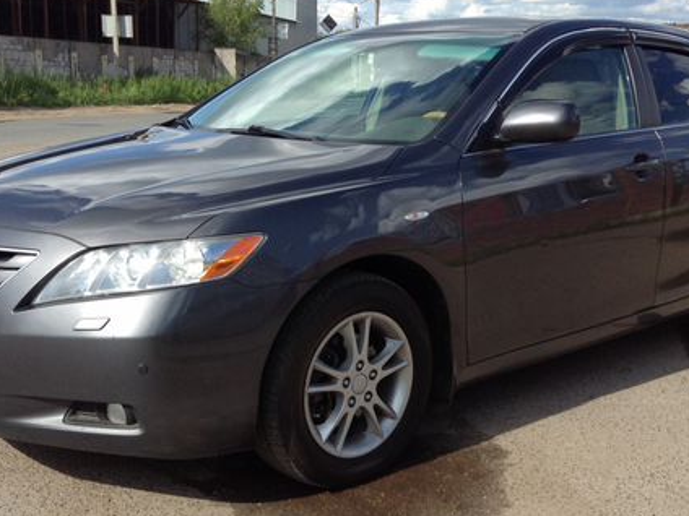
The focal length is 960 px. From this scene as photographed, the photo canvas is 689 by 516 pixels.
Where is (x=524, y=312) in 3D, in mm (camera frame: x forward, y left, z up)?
(3819, -718, -218)

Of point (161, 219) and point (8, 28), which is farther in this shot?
point (8, 28)

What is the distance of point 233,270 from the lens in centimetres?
290

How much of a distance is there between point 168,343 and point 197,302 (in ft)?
0.48

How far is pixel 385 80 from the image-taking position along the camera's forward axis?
13.5ft

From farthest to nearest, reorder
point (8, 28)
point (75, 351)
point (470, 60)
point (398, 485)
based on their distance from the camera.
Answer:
point (8, 28)
point (470, 60)
point (398, 485)
point (75, 351)

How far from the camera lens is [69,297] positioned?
9.45ft

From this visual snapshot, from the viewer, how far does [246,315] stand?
2.91 m

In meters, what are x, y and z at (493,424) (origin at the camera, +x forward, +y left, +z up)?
(3.98, -0.62, -0.70)

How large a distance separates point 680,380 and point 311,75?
228cm

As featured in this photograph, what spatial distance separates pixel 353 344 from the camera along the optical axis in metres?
3.27

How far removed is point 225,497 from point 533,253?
1.52m

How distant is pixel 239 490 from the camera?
3.32 m

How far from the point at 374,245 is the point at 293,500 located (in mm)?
914

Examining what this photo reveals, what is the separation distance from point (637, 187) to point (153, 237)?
230 cm

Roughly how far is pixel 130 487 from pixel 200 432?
0.56 metres

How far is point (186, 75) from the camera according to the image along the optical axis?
5439 centimetres

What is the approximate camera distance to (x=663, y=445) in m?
3.78

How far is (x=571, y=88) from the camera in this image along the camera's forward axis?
4.19 meters

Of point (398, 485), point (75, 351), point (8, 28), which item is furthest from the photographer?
point (8, 28)

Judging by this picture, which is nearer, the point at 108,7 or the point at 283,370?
the point at 283,370

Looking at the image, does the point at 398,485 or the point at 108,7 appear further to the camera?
the point at 108,7

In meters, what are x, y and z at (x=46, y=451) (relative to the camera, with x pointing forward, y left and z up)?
(3.59, 1.12, -0.73)
